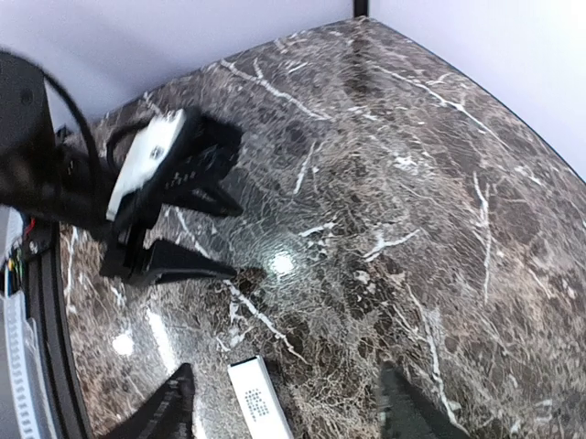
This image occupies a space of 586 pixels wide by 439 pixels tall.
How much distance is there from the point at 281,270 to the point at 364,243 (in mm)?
90

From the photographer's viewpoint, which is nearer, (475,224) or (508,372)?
(508,372)

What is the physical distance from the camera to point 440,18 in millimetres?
450

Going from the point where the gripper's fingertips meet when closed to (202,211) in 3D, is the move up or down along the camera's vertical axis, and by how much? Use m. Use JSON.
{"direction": "up", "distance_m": 0.059}

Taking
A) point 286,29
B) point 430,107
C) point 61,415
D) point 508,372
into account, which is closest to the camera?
point 508,372

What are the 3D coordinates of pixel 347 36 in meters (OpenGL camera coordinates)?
(0.127, 0.370, -0.549)

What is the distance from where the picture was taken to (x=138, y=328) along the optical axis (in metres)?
0.29

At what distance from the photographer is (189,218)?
359mm

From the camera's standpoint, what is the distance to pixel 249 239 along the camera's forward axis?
335 mm

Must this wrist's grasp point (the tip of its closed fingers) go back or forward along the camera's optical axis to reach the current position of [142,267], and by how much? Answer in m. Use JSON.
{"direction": "forward", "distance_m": 0.098}

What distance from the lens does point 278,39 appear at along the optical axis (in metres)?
0.57

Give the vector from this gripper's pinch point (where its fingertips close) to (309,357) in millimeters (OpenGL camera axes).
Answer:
(22, -72, -171)

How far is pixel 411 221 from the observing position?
321 mm

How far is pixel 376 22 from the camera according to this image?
578 mm

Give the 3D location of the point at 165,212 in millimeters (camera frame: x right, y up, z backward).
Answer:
(-147, 9, -369)

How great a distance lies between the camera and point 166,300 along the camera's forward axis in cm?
30.8

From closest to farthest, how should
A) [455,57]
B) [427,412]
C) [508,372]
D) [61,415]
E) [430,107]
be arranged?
[427,412], [508,372], [61,415], [430,107], [455,57]

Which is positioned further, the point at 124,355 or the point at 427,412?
the point at 124,355

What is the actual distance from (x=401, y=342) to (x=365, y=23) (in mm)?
635

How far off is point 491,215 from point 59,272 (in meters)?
0.55

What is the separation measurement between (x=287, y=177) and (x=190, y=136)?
0.23 meters

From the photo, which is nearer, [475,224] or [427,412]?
[427,412]

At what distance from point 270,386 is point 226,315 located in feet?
0.28

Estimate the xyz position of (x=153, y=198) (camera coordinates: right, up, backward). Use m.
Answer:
(-0.071, 0.012, -0.161)

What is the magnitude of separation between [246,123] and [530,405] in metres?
0.49

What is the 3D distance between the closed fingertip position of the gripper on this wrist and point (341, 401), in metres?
0.19

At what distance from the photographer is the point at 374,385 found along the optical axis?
242mm
